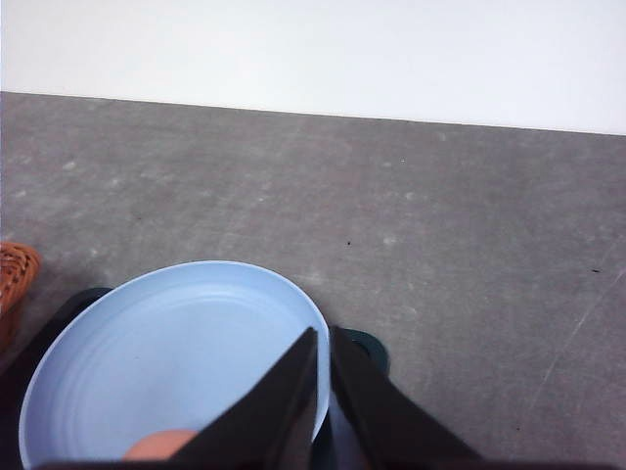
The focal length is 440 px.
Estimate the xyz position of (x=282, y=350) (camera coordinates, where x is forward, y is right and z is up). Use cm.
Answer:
(33.2, -2.9, -8.7)

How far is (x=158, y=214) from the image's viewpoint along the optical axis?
1.587ft

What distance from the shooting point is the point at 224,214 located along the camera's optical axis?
1.582 ft

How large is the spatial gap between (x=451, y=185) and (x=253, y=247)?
0.806 ft

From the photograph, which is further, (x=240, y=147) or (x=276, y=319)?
(x=240, y=147)

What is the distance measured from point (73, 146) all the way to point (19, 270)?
335mm

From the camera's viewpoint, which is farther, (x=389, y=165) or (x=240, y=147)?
(x=240, y=147)

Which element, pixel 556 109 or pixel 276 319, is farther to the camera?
pixel 556 109

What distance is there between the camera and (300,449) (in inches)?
3.23

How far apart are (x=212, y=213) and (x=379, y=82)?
1.032 feet

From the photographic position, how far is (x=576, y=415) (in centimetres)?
30.1

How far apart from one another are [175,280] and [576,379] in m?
0.32

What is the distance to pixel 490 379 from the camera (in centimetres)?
32.4

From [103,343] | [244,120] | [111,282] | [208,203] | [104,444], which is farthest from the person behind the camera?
[244,120]

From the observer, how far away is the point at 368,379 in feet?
0.30

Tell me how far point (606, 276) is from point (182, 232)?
0.41 meters

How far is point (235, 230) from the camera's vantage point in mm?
461

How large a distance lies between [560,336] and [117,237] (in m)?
0.42

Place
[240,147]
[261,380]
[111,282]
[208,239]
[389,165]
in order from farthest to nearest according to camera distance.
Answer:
[240,147], [389,165], [208,239], [111,282], [261,380]

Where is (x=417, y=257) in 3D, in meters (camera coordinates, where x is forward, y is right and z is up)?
(0.426, 0.092, -0.022)

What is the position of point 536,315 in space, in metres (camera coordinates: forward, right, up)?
(0.369, 0.178, -0.068)

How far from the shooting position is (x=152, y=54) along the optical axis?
67.2 cm

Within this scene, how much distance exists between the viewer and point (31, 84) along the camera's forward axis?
2.449 ft
